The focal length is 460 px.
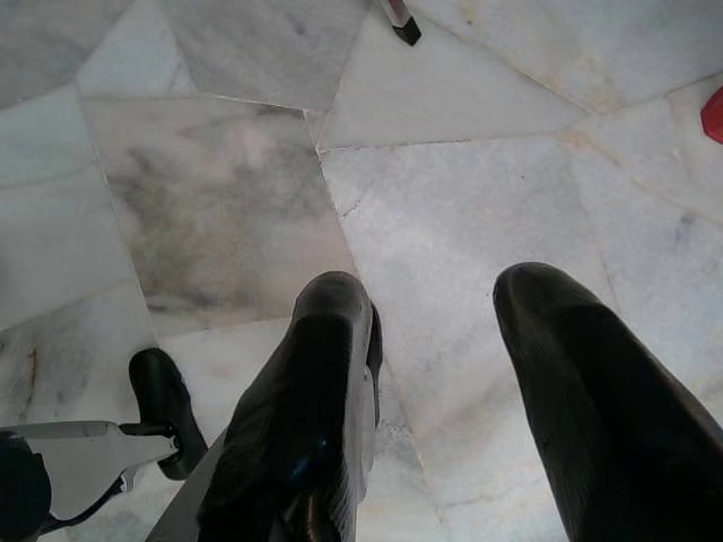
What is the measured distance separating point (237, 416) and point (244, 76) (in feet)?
2.218

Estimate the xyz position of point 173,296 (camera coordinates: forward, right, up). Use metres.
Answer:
(0.666, -0.276, -0.039)

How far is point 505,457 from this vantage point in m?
0.636

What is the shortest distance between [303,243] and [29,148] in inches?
17.31

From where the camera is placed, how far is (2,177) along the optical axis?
0.685 metres

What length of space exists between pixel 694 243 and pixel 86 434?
0.755 metres

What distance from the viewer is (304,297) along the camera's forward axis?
0.090 m

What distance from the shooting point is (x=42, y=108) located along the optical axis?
2.223ft

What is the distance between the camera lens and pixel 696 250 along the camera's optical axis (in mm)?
619

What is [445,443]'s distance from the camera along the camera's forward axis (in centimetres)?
64.1

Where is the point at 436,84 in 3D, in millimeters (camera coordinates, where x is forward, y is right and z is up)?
(635, 103, 258)

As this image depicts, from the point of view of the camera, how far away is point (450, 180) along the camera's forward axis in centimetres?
63.5

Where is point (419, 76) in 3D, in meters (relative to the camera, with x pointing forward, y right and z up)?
(0.636, 0.080, 0.270)

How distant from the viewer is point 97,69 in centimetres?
67.0

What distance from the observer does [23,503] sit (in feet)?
1.086

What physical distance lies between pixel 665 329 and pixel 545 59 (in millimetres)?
405

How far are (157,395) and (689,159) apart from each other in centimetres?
79.8

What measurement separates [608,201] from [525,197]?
0.367ft
